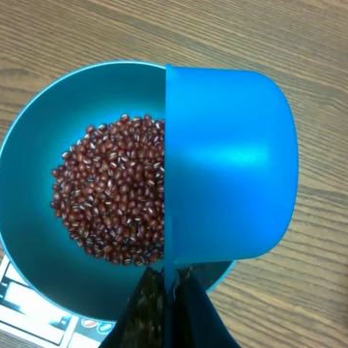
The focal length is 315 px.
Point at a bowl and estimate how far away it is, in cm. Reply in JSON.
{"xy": [27, 145], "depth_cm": 21.9}
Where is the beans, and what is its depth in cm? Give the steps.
Position in the image: (114, 194)
Edge pixels: (107, 260), (108, 124)
Span in pixels = √((108 - 107)² + (260 - 124)²) = 136 px
Physical span ≈ 11.0 cm
Depth = focal length · physical span / span in pixels = 315 · 11.0 / 136 = 25.5 cm
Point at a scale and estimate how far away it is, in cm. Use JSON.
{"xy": [17, 302], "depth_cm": 26.8}
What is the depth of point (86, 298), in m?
0.207
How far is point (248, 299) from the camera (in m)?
0.296
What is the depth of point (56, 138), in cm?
24.4
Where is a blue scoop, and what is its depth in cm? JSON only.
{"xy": [229, 164], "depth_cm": 9.4}
